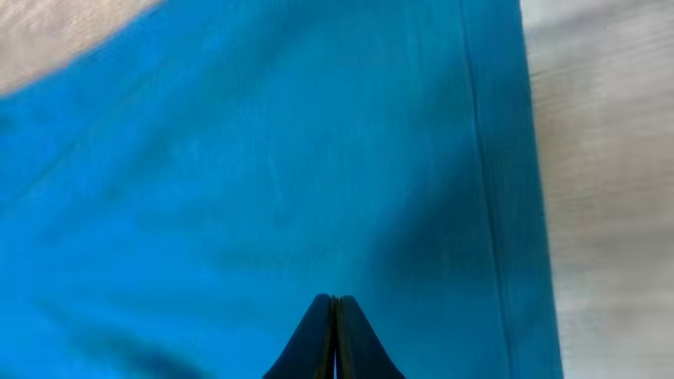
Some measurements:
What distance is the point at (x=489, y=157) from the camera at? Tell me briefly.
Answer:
Looks like 13.8 cm.
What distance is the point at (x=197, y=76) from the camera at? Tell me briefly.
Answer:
Looks like 17.5 cm.
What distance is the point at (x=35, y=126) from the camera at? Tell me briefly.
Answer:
Looks like 22.5 cm.
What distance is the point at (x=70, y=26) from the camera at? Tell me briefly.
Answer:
Looks like 19.6 cm.
